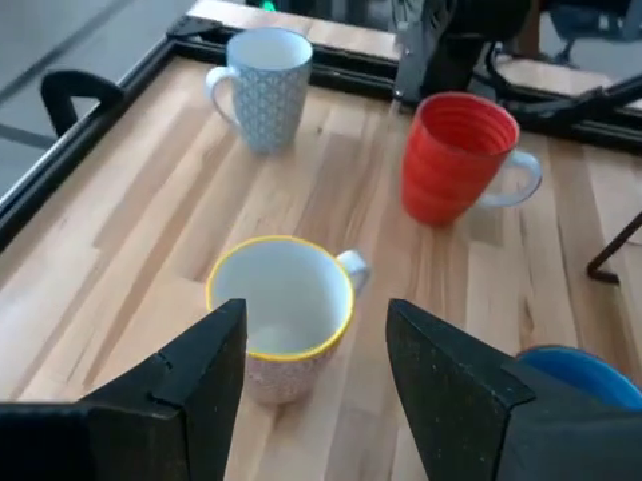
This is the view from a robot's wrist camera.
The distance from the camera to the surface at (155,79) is 54.8 cm.
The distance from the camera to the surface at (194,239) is 39.6 cm.
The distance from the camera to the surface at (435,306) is 38.4 cm.
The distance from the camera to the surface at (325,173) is 47.4 cm.
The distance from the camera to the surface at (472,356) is 7.7 cm.
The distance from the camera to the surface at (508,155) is 36.4 cm.
